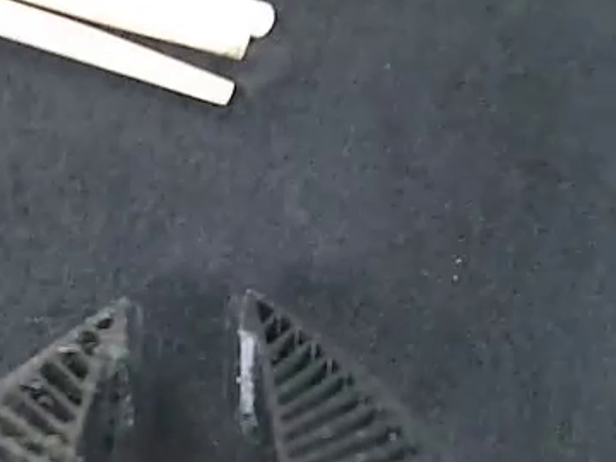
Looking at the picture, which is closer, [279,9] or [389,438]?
[389,438]

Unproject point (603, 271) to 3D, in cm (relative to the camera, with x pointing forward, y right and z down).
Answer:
(17.2, 6.1, 0.8)

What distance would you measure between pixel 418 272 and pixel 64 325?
7.0 centimetres

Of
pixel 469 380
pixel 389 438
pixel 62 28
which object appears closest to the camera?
pixel 389 438

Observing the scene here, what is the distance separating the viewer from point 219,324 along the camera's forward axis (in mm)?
144

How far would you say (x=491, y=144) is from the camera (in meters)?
0.17

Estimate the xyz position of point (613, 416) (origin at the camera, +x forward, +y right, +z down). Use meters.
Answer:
(0.170, 0.062, 0.038)

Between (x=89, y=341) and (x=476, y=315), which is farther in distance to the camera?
(x=476, y=315)

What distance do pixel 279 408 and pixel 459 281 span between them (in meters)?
0.07

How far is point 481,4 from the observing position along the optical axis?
167 mm

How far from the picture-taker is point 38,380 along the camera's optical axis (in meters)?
0.10

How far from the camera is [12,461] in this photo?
0.09 meters

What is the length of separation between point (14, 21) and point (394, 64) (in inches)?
2.92

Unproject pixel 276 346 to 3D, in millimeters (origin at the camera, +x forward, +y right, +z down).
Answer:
(118, -5, 18)

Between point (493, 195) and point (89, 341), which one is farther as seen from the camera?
point (493, 195)

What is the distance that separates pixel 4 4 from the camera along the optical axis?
0.13 metres

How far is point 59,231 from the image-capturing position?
0.444ft

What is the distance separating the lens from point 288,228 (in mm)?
150

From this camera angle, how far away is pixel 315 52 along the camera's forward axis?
0.15 m

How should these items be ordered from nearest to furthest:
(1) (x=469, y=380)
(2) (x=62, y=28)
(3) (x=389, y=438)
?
(3) (x=389, y=438) → (2) (x=62, y=28) → (1) (x=469, y=380)

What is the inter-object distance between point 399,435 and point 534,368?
0.238 feet

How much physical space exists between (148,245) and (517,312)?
7.6 centimetres

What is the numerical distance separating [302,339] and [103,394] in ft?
0.10
